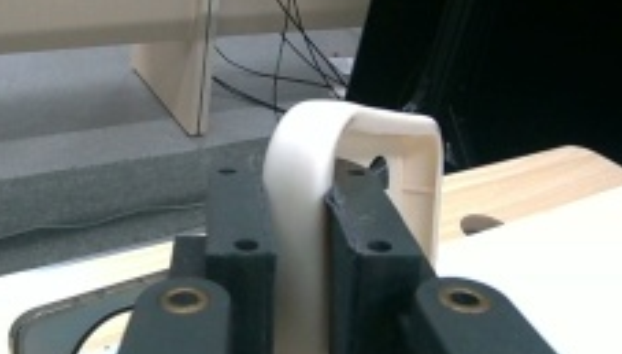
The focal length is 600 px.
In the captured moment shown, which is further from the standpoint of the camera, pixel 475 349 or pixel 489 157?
pixel 489 157

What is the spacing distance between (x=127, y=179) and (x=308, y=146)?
162.0cm

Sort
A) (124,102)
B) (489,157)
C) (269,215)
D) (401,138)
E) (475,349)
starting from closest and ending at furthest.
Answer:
(475,349)
(269,215)
(401,138)
(489,157)
(124,102)

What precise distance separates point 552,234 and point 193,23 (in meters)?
1.345

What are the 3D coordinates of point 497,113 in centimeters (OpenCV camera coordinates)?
(44.6, -15.4, 150.5)

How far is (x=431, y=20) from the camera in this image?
5.005ft

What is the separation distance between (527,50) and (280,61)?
3.829 feet

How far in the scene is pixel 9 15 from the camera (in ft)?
4.583

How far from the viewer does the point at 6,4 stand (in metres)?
1.380

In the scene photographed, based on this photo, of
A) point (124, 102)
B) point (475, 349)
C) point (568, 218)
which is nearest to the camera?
point (475, 349)

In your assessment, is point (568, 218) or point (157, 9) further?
point (157, 9)

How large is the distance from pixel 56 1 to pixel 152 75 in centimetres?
61.4

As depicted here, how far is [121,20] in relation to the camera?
1.555 meters

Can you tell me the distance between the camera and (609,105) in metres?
1.274

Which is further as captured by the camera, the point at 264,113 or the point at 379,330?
the point at 264,113

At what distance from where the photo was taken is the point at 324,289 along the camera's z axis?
3.78 inches

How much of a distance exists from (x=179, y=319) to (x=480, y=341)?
3.3 centimetres

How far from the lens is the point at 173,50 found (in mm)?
1851

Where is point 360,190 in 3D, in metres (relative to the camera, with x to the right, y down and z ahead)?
(0.008, 0.002, 0.099)

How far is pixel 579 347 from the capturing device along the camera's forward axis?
42.1 centimetres

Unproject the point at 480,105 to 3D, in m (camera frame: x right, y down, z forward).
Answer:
(0.417, -0.179, 1.541)

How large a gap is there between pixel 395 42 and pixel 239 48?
3.377ft

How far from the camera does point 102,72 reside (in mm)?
2160
